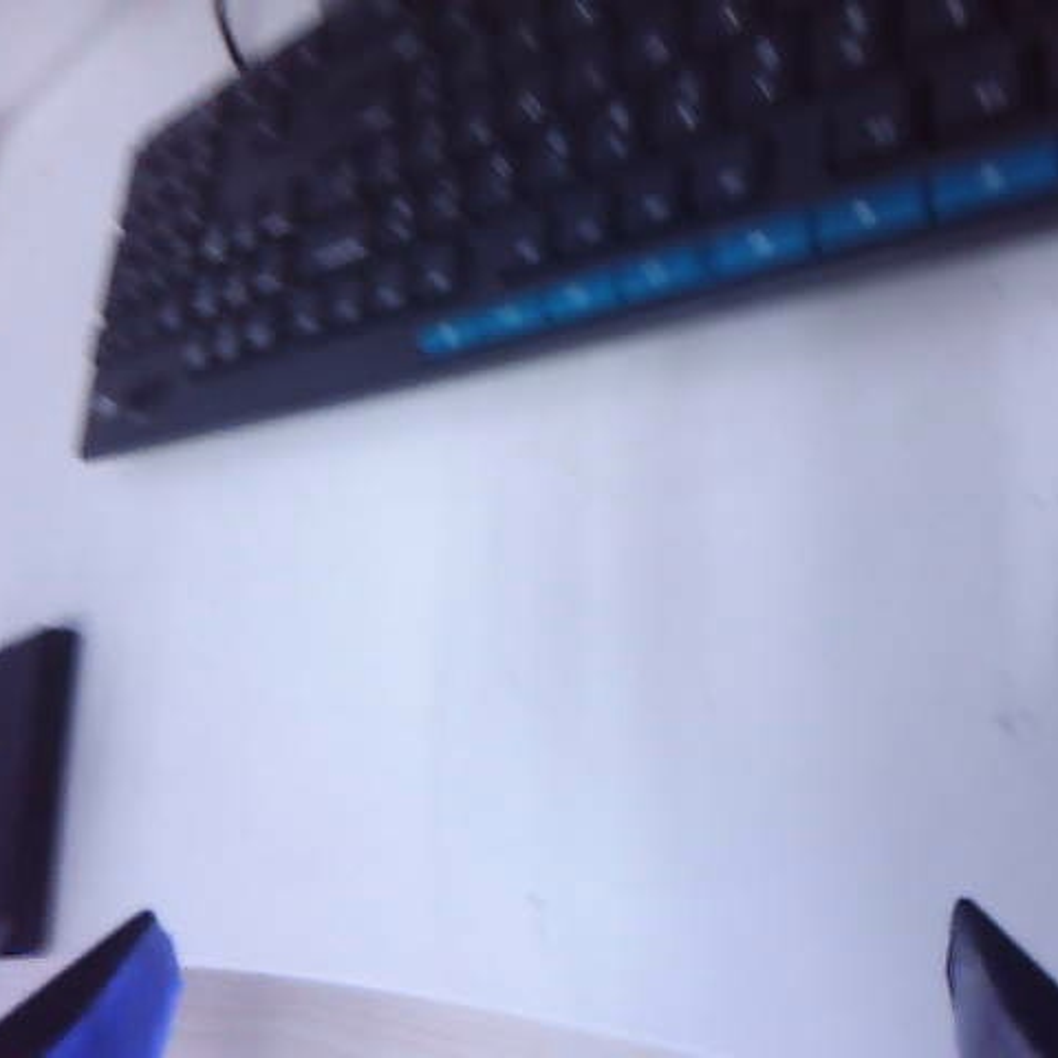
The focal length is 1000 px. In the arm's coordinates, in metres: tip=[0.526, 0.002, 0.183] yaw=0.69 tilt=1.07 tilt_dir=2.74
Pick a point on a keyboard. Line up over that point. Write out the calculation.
Keyboard: at (668, 197)
Where the gripper would land: (980, 910)
Gap right in the image ≈ -0.039 m
Gap up in the image ≈ 0.137 m
Image right, in the arm's axes = (cos(yaw), sin(yaw)) = (cos(0.69), sin(0.69)) = (0.771, 0.637)
Image up, in the arm's axes = (-sin(yaw), cos(yaw)) = (-0.637, 0.771)
Move = gap right * image right + gap up * image up = -0.039 * (0.771, 0.637) + 0.137 * (-0.637, 0.771) = (-0.117, 0.081) m
Goal = tip + move = (0.526, 0.002) + (-0.117, 0.081) = (0.409, 0.083) m
Distance to move = sqrt((-0.117)^2 + 0.081^2) = 0.142 m
Lined up before moving (within 0.02 m)? 0.142 >= 0.02, so no
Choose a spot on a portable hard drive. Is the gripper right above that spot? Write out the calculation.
Portable hard drive: at (9, 783)
Where the gripper would land: (980, 910)
Gap right in the image ≈ -0.353 m
Gap up in the image ≈ 0.033 m
Image right, in the arm's axes = (cos(yaw), sin(yaw)) = (cos(0.69), sin(0.69)) = (0.771, 0.637)
Image up, in the arm's axes = (-sin(yaw), cos(yaw)) = (-0.637, 0.771)
Move = gap right * image right + gap up * image up = -0.353 * (0.771, 0.637) + 0.033 * (-0.637, 0.771) = (-0.293, -0.199) m
Goal = tip + move = (0.526, 0.002) + (-0.293, -0.199) = (0.233, -0.197) m
Distance to move = sqrt((-0.293)^2 + (-0.199)^2) = 0.354 m
Lined up (within 0.02 m)? 0.354 >= 0.02, so no
